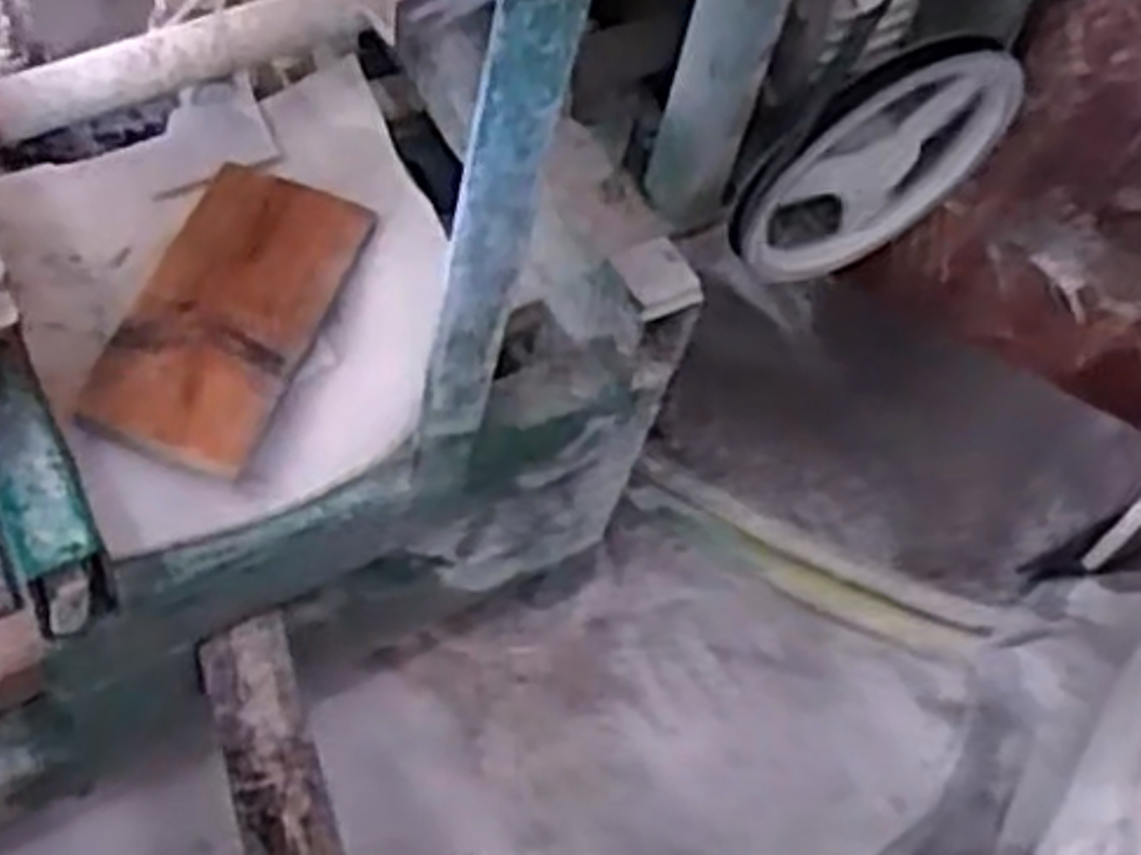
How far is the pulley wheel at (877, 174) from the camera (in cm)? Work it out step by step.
Edge pixels: (757, 275), (1004, 47)
True size ≈ 22.6 cm
Size in pixels = sqrt((1004 - 757)^2 + (275 - 47)^2) = 336 px
Focal length ≈ 1500 px
Distance from the camera = focal length * true size / size in pixels = 1500 * 22.6 / 336 = 100.9 cm
